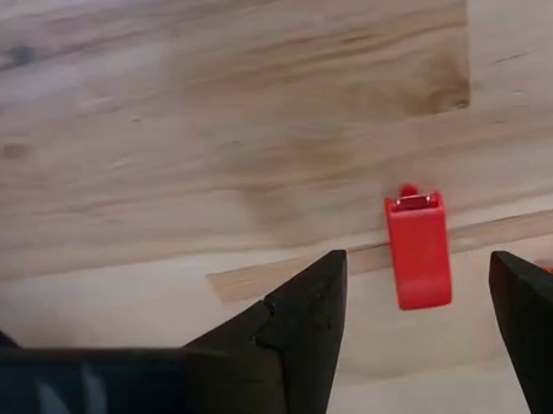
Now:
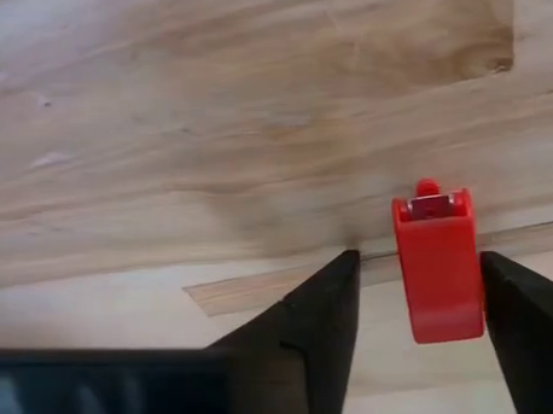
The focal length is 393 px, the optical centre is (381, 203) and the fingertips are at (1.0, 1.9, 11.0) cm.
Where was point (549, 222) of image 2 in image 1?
[498, 220]
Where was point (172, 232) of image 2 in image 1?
[208, 224]
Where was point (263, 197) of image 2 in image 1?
[287, 196]
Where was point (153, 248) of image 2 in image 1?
[189, 238]
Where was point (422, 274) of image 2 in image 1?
[407, 251]
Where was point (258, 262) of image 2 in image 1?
[275, 252]
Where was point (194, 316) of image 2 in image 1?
[209, 303]
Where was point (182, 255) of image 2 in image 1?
[212, 245]
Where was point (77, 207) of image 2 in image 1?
[136, 202]
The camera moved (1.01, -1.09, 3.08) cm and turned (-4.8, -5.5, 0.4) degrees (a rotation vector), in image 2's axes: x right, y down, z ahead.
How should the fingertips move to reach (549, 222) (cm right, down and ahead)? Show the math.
In image 1: (498, 220)
Lens distortion: small
Without the rotation = (498, 220) rotated by (4.8, 5.5, -0.4) degrees = (540, 186)
Parallax in y = 186 - 222 = -36 px
Pixels from centre = 186 - 203 = -17 px
Depth = (focal length * move down - pixels from centre * move ahead) / parallax = (393 * (-1.09) - (-17) * 3.08) / (-36) = (-428.37 - (-52.36)) / (-36) = -376.01 / (-36) = 10.4 cm
Right of the camera = (x - centre x) * depth / focal length = (549 - 381) * 10.4 / 393 = 4.4 cm
Down from the camera = (y - centre y) * depth / focal length = (222 - 203) * 10.4 / 393 = 0.5 cm
From the fingertips = (right, down, depth) - fingertips = (4.4, 0.5, 10.4) - (1.0, 1.9, 11.0) = (3.4, -1.4, -0.6) cm
Between the fingers? maybe
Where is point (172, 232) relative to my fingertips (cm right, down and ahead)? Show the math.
In image 1: (208, 224)
Lens distortion: small
Without the rotation = (208, 224) rotated by (4.8, 5.5, -0.4) degrees = (252, 192)
Parallax in x = 252 - 172 = 80 px
Pixels from centre = 252 - 381 = -129 px
Depth = (focal length * move right - pixels from centre * move ahead) / parallax = (393 * 1.01 - (-129) * 3.08) / 80 = (396.93 - (-397.32)) / 80 = 794.25 / 80 = 9.9 cm
Right of the camera = (x - centre x) * depth / focal length = (172 - 381) * 9.9 / 393 = -5.3 cm
Down from the camera = (y - centre y) * depth / focal length = (232 - 203) * 9.9 / 393 = 0.7 cm
From the fingertips = (right, down, depth) - fingertips = (-5.3, 0.7, 9.9) - (1.0, 1.9, 11.0) = (-6.3, -1.2, -1.1) cm
Between the fingers? no
